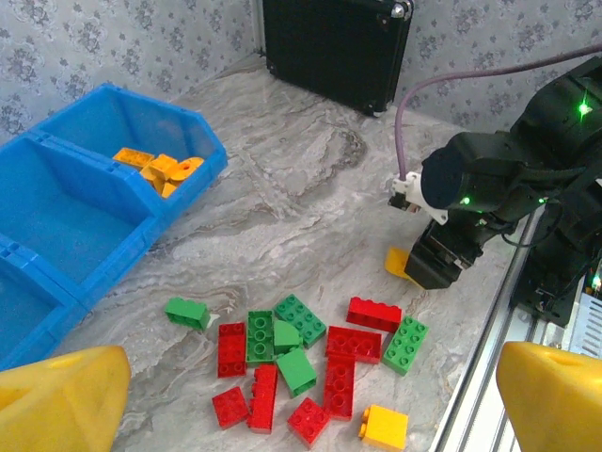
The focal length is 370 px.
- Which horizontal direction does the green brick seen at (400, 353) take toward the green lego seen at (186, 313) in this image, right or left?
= left
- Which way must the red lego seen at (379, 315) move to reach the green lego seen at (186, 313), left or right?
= left
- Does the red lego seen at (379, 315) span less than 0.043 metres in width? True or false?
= true
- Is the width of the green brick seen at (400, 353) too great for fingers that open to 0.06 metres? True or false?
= false
